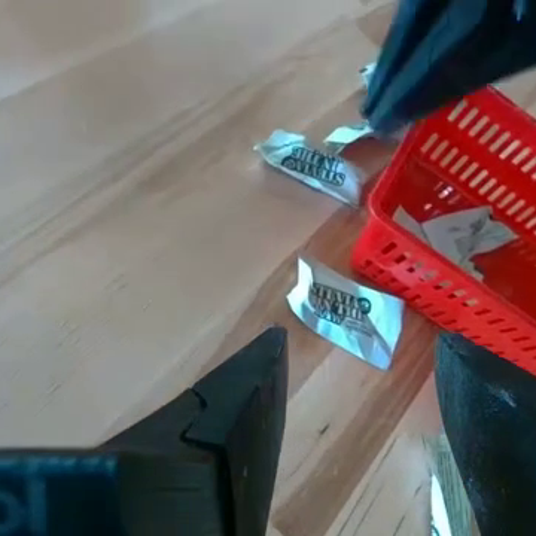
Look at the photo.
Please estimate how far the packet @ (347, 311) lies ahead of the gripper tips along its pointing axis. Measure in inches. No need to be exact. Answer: 4 in
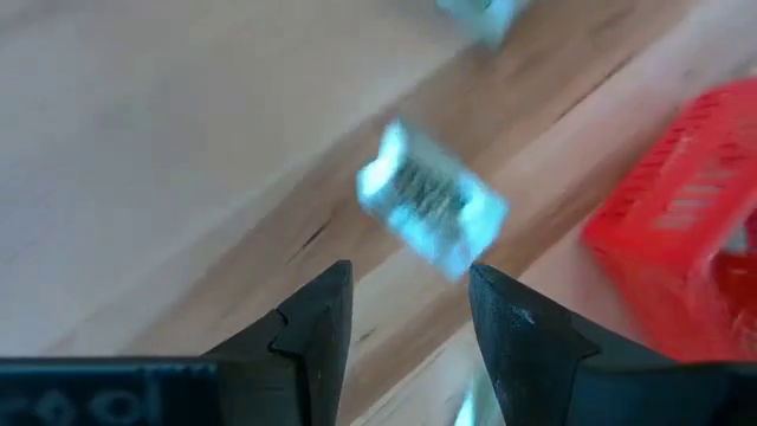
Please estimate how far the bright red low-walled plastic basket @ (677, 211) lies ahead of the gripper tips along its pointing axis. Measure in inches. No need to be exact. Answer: 1 in
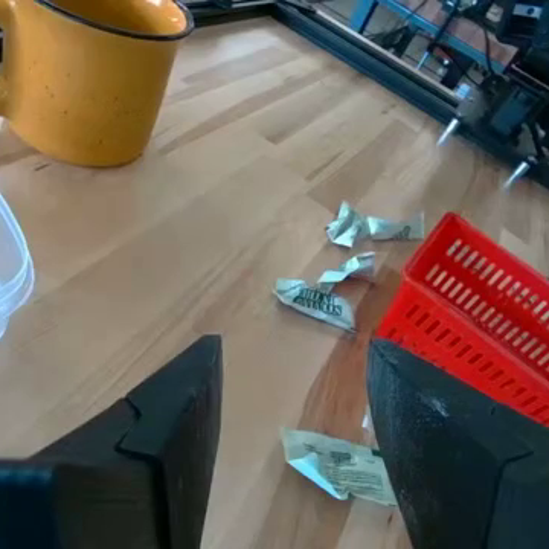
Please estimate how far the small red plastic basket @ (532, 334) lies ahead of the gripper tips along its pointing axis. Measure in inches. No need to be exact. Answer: 9 in
